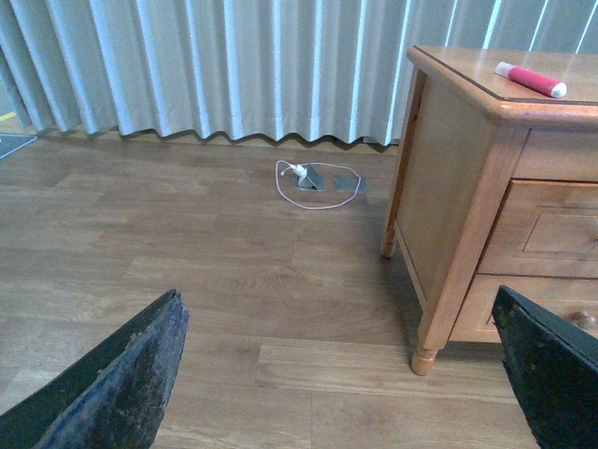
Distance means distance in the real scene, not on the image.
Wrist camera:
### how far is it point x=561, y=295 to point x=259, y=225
Roughly 0.754 metres

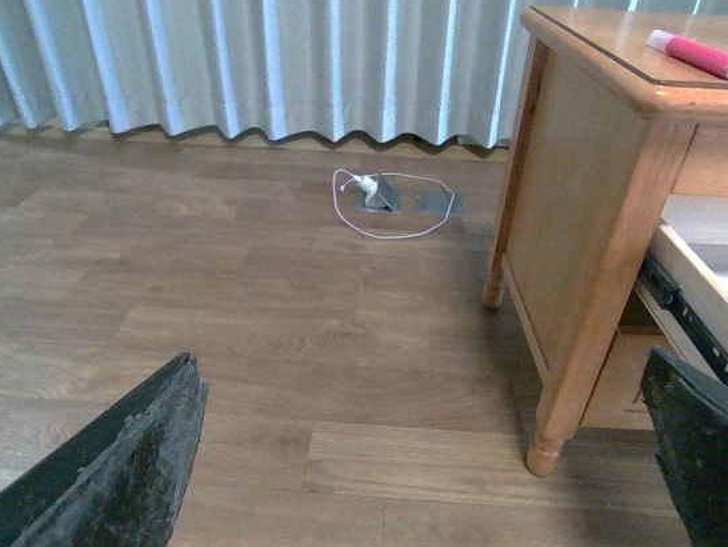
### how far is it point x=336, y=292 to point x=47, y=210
Roughly 0.734 metres

